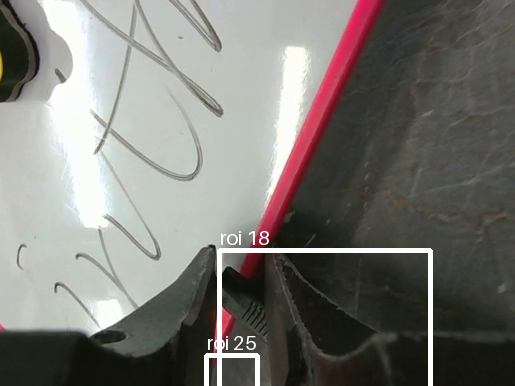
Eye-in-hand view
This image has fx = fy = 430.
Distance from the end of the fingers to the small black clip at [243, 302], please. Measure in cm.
1.7 cm.
